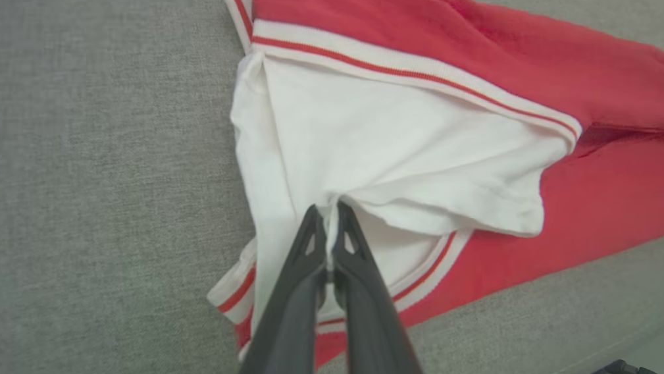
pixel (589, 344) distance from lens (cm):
17
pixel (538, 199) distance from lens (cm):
16
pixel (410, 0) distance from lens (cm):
17
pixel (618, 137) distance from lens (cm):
20
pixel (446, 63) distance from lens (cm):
17
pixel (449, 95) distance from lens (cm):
16
